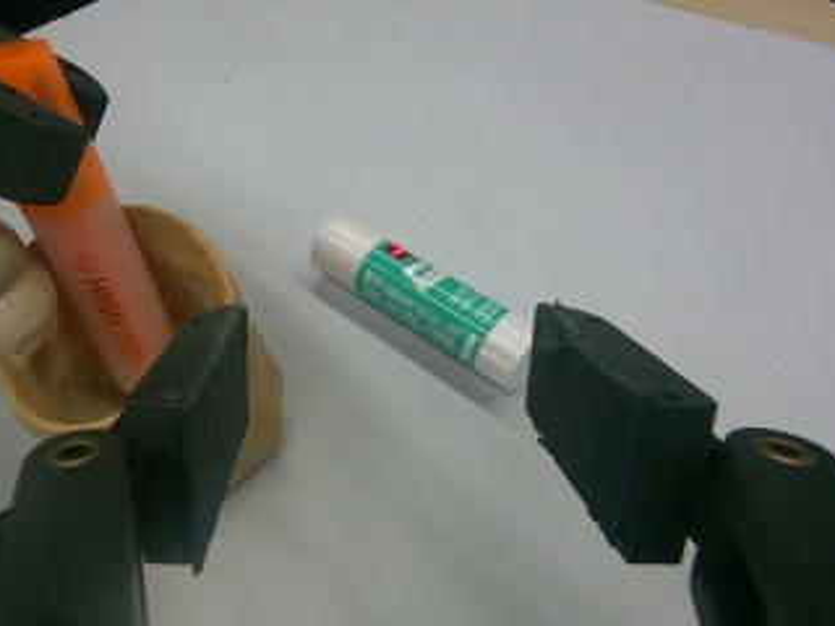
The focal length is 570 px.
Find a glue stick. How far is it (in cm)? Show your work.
Location: (421, 303)
Edges: (405, 328), (442, 271)
Size in pixels = sqrt((442 - 405)**2 + (328 - 271)**2) = 68 px
Actual size ~ 2.5 cm
Depth = focal length * actual size / size in pixels = 570 * 2.5 / 68 = 21.0 cm
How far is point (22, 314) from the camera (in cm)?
14.7
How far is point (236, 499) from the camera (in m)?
0.193
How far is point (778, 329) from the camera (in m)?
0.208
